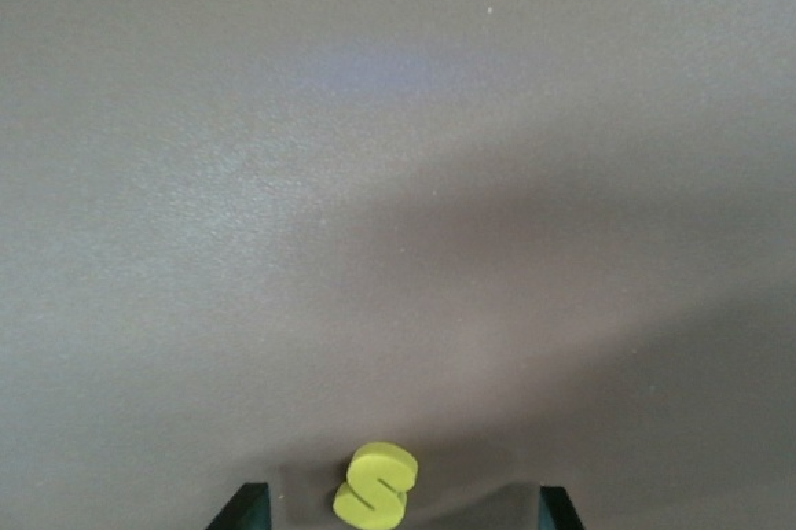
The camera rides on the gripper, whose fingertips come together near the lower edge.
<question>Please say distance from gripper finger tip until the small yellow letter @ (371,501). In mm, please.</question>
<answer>roughly 18 millimeters</answer>
